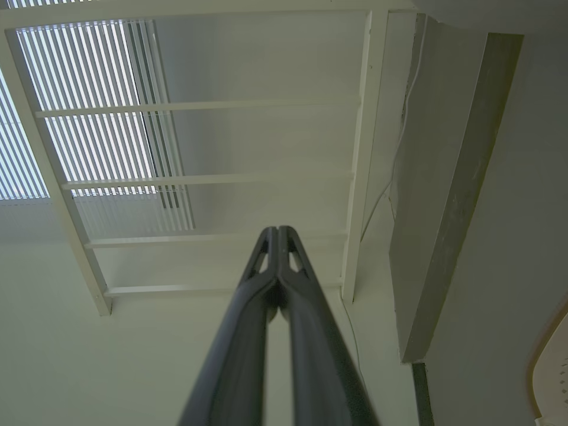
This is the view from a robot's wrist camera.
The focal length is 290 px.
depth from camera for the spot at pixel (333,254)
(in cm) Round it. Number only.
103
The spot at pixel (411,152) is how far from the spot at pixel (285,138)? (in cm) Round it. Number only.
39
How far into the scene is the spot at pixel (276,86), counting from the camera? (in cm) Round it. Number only.
89
